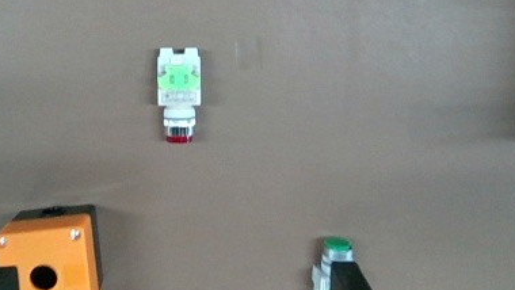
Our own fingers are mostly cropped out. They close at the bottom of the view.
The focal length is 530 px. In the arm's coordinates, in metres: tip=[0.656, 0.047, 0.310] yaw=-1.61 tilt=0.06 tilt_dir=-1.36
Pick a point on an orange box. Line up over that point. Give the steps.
Orange box: pixel (52, 241)
Spot straight below the gripper: (179, 126)
Gap right in the picture ≈ -0.103 m
Gap up in the picture ≈ -0.085 m
Picture right, in the arm's axes = (cos(yaw), sin(yaw)) = (cos(-1.61), sin(-1.61)) = (-0.039, -0.999)
Picture up, in the arm's axes = (-sin(yaw), cos(yaw)) = (0.999, -0.039)
Move = gap right · picture right + gap up · picture up = -0.103 · (-0.039, -0.999) + (-0.085) · (0.999, -0.039) = (-0.081, 0.106) m
Goal = tip + move = (0.656, 0.047) + (-0.081, 0.106) = (0.575, 0.153) m
Length of the move = √((-0.081)² + 0.106²) = 0.133 m
Lined up before the move (within 0.02 m)? 0.133 ≥ 0.02, so no
